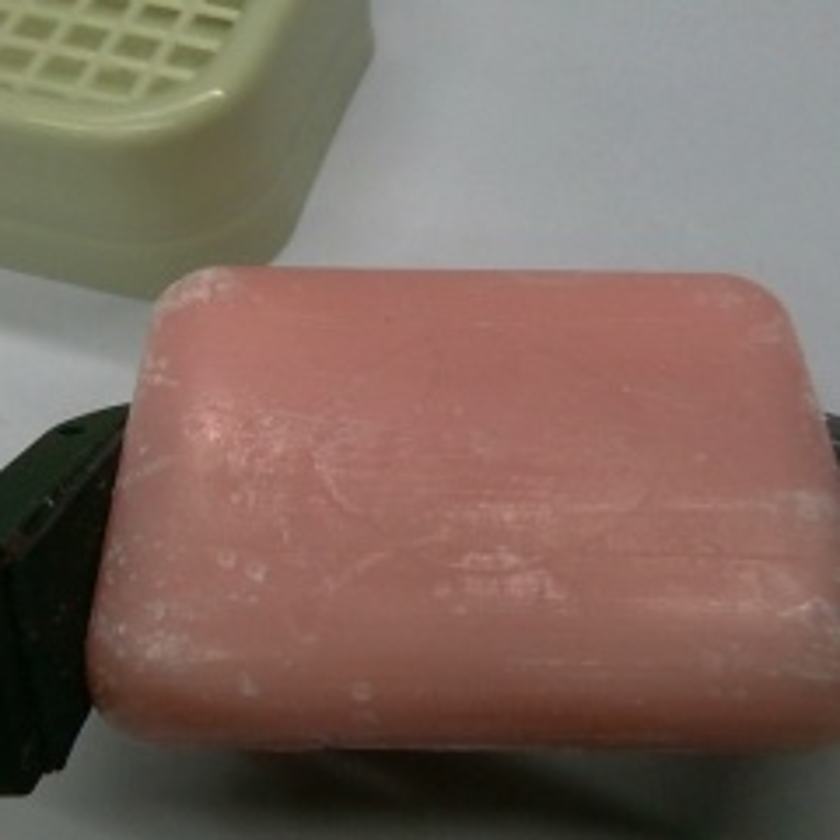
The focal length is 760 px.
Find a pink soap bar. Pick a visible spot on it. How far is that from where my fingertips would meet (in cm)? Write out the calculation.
Where the fingertips would meet: at (457, 463), depth ~ 11.2 cm
Pink soap bar: at (484, 533), depth ~ 6.7 cm
Forward = object depth - fingertip depth = 6.7 - 11.2 = -4.5 cm
Right of the fingertips ~ -0.1 cm
Down from the fingertips ~ 0.4 cm
Straight-line distance = sqrt(forward**2 + right**2 + down**2) = sqrt((-4.5)**2 + (-0.1)**2 + 0.4**2) = 4.5 cm
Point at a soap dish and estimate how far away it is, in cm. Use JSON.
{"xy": [75, 141], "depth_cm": 10.1}
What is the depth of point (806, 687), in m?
0.062
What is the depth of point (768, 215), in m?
0.136
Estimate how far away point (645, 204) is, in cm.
13.7
